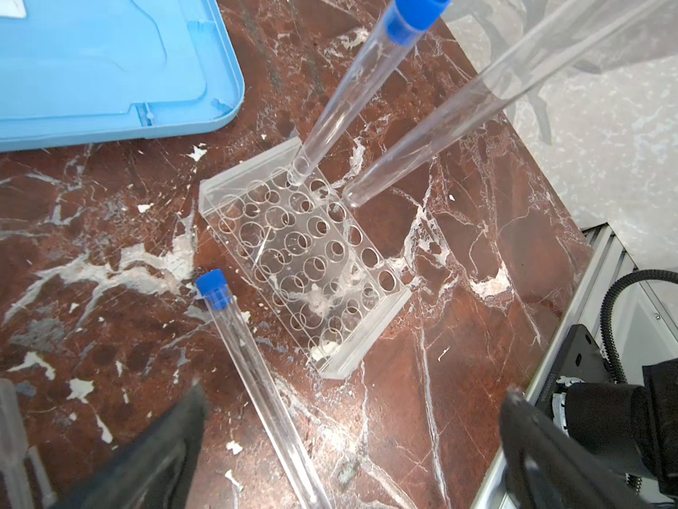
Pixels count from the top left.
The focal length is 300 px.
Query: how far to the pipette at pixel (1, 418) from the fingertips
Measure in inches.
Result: About 6.2 inches
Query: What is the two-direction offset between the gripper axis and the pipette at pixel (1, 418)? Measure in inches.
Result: 5.9 inches to the left; 1.4 inches down
